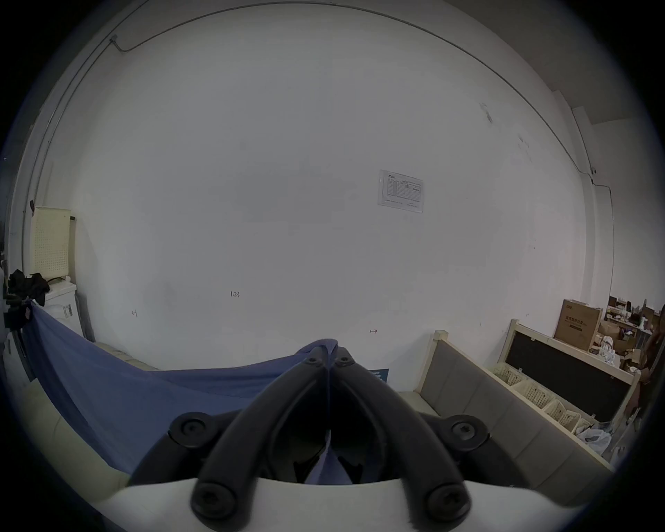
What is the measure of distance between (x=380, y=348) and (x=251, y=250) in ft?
2.369

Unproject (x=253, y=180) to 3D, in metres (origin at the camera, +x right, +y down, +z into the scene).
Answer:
(-0.322, -0.344, 0.706)

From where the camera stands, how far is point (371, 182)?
2.540 feet

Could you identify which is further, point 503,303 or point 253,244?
point 503,303

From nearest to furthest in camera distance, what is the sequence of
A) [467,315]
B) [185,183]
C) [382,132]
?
[185,183] < [382,132] < [467,315]

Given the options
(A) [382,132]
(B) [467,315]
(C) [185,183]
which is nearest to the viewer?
(C) [185,183]

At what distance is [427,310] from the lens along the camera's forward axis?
87.8 cm

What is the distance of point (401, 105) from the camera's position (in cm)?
74.3

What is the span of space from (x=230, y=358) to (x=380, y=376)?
2.424 feet

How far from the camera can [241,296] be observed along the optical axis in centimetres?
74.7

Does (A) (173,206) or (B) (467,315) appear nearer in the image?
(A) (173,206)

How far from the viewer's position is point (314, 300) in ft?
2.600

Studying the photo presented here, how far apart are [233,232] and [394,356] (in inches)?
36.38

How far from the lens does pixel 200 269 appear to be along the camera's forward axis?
0.709 m

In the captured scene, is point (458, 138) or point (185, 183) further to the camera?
point (458, 138)

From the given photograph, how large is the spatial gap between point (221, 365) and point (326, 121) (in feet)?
3.973

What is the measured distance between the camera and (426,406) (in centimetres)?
69.1

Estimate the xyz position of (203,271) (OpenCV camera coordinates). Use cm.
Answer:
(-54.5, 2.2, 71.2)

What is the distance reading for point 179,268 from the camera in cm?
69.3

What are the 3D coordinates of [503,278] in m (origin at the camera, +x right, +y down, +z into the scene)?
(1.100, 0.078, 0.954)

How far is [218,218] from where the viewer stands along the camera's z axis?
27.63 inches

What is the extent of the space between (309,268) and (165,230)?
694mm

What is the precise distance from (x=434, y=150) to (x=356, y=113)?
429mm
